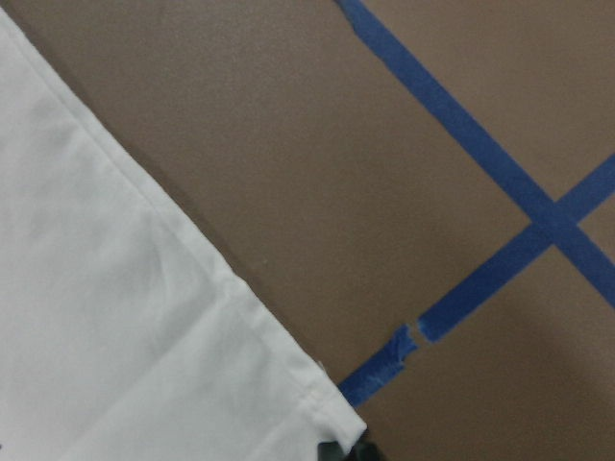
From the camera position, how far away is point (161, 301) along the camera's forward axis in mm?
165

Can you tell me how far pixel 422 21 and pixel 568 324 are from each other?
0.120 metres

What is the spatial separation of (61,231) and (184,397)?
0.080 metres

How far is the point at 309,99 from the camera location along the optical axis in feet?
0.557

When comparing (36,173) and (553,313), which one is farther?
(36,173)

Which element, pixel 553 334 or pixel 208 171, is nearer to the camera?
pixel 553 334

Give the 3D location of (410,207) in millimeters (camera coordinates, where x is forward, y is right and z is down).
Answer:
(160, 37, -8)

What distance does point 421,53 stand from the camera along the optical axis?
0.166m

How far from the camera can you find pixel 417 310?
0.156 metres

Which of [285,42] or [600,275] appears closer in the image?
[600,275]

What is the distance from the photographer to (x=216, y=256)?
16.6 centimetres

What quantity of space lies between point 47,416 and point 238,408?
0.074 metres

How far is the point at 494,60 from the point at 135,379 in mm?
176

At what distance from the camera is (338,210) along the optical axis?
0.163 metres

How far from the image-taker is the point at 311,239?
0.164m

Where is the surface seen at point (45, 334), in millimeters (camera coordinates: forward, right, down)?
(171, -101, 41)

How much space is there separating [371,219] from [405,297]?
0.099 ft

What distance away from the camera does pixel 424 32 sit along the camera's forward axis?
167 mm

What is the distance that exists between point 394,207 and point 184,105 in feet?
0.302

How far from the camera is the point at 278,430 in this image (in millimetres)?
156

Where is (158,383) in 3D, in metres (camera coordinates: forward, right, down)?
(0.162, -0.055, 0.057)
